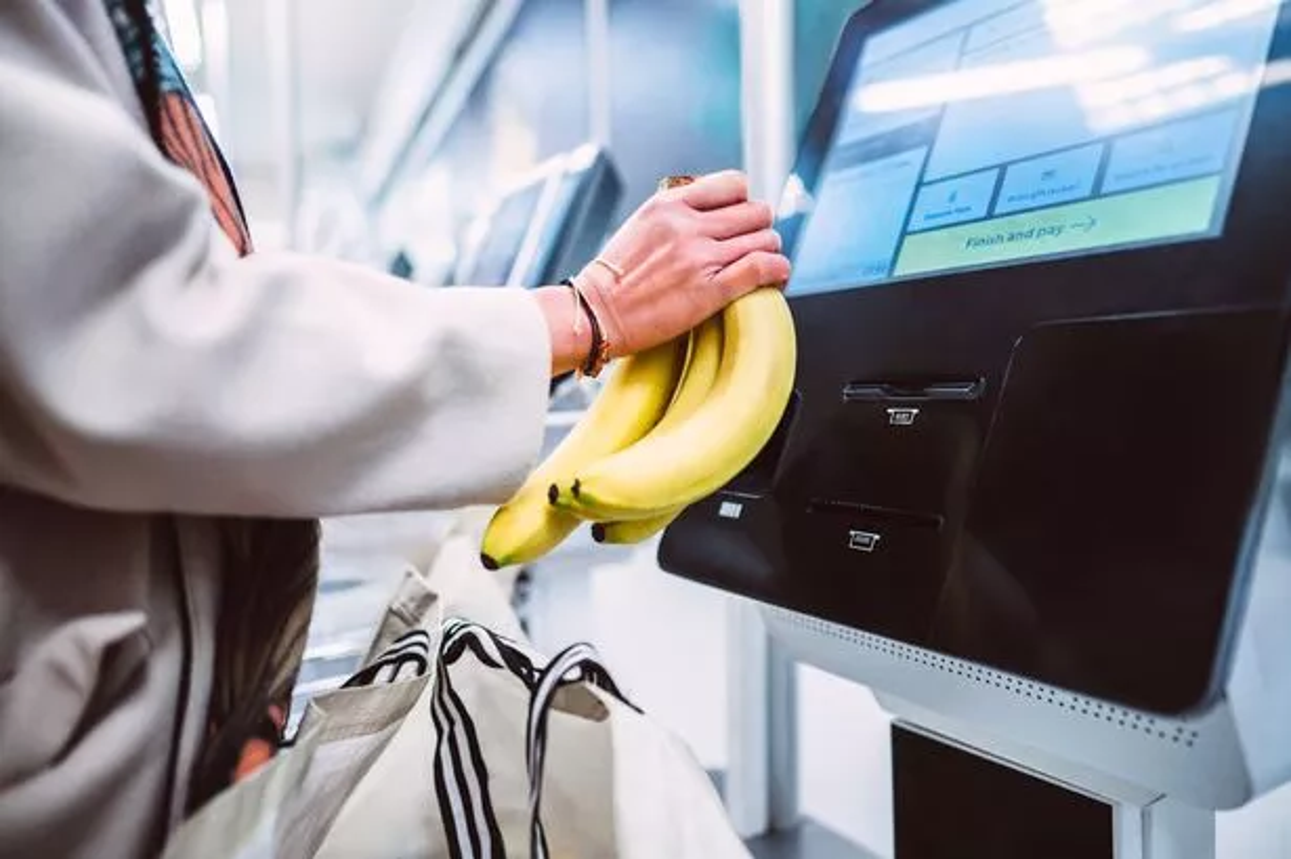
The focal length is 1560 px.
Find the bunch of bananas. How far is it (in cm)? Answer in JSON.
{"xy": [658, 433], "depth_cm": 98.6}
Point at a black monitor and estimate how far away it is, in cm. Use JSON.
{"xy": [544, 223], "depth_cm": 196.7}
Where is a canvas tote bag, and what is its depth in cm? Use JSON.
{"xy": [469, 761], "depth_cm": 87.2}
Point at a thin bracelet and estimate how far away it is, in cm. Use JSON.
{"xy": [597, 332], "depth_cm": 95.9}
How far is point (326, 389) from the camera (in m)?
0.816
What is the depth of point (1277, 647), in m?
0.829
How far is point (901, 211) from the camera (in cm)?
109.7
